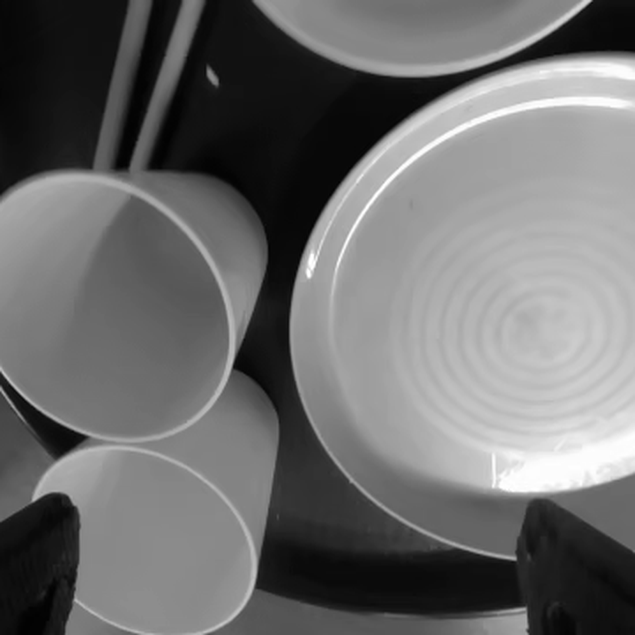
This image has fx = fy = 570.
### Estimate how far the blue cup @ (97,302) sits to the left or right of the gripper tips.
Around 6.8 cm to the left.

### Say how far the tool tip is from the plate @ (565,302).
Approximately 15.7 cm.

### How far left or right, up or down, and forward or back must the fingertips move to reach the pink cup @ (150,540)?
Shift 5.3 cm to the left, 9.0 cm down and 8.4 cm forward.

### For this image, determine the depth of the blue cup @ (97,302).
Roughly 19.7 cm.

